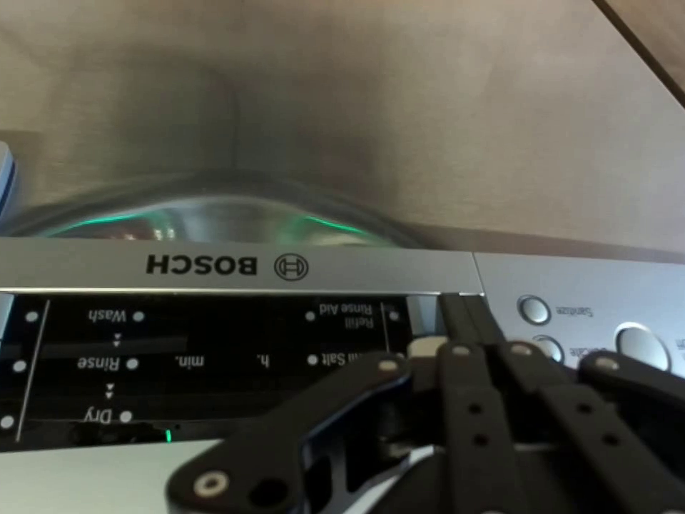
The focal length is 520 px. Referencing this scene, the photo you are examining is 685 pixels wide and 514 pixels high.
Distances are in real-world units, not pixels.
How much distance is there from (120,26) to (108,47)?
22mm

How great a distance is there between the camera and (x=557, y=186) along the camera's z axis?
0.259 meters

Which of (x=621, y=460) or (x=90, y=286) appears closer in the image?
(x=621, y=460)

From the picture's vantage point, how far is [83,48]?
0.263 m

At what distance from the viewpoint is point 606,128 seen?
0.303m

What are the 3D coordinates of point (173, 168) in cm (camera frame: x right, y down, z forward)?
(-7.0, -3.6, 22.0)

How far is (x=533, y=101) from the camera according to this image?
308mm

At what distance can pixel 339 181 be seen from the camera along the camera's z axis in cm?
23.4

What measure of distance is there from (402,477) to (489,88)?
0.885 ft

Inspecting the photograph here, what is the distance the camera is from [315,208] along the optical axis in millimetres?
220

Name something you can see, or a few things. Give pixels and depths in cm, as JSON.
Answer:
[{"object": "Sanitize button", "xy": [534, 310], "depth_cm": 19.0}, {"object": "black control strip", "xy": [216, 339], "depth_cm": 16.2}]

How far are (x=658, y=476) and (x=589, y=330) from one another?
123mm

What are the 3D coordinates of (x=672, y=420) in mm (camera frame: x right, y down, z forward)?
(67, 33, 103)

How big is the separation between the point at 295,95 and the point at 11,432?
192 millimetres

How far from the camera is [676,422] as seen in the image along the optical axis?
4.02 inches

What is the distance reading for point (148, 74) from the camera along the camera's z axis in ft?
0.848

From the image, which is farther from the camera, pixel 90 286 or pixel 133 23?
pixel 133 23
